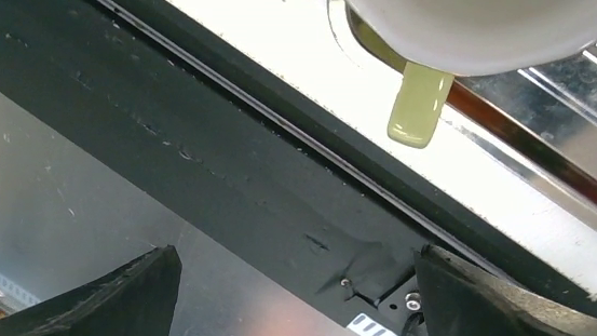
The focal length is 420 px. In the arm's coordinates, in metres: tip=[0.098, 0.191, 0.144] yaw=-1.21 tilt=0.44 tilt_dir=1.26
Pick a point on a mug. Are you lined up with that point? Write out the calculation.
Mug: at (463, 7)
Where the gripper would land: (374, 115)
Gap right in the image ≈ 0.040 m
Gap up in the image ≈ 0.080 m
Image right, in the arm's axes = (cos(yaw), sin(yaw)) = (cos(-1.21), sin(-1.21)) = (0.353, -0.936)
Image up, in the arm's axes = (-sin(yaw), cos(yaw)) = (0.936, 0.353)
Move = gap right · image right + gap up · image up = 0.040 · (0.353, -0.936) + 0.080 · (0.936, 0.353) = (0.089, -0.009) m
Target = tip + move = (0.098, 0.191) + (0.089, -0.009) = (0.187, 0.182) m
Distance to move = √(0.089² + (-0.009)²) = 0.089 m
Lined up (within 0.02 m)? 0.089 ≥ 0.02, so no
